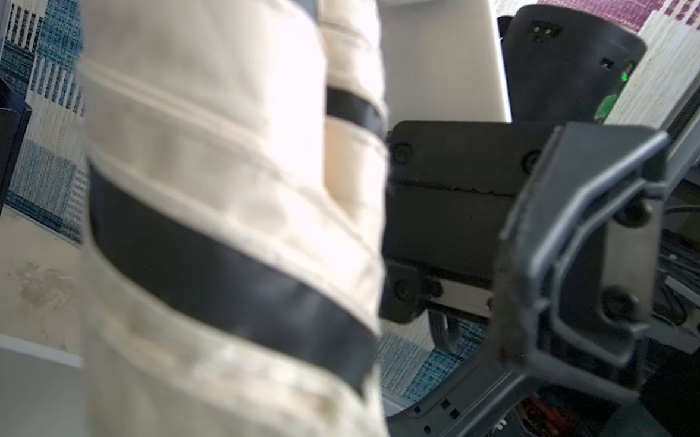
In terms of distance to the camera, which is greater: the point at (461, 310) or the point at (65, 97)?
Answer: The point at (65, 97).
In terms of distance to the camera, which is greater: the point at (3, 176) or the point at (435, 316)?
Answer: The point at (3, 176).
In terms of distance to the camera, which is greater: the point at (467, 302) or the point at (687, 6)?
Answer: The point at (687, 6).
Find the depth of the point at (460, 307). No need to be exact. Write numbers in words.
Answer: Fifteen centimetres.
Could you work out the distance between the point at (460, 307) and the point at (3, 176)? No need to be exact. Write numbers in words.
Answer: Forty centimetres.
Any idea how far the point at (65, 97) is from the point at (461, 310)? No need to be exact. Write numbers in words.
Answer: Seventy-one centimetres.
